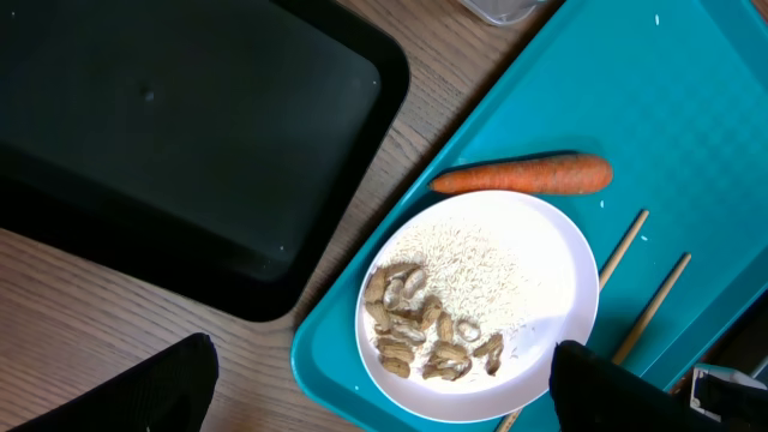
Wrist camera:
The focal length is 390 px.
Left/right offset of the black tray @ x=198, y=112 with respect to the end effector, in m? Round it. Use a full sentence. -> Taken left-right from the claw, the black tray @ x=198, y=112 is located 0.11 m to the left.
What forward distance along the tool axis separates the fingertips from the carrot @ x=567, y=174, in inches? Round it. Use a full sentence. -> Ignoring sideways offset, the carrot @ x=567, y=174 is ahead of the fingertips along the gripper's pointing direction by 7 in.
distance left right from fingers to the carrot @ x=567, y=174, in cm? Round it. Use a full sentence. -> Taken left-right from the claw, the carrot @ x=567, y=174 is located 13 cm to the right.
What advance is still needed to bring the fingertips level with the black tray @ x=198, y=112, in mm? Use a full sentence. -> The approach depth from the fingertips to the black tray @ x=198, y=112 is about 173 mm.
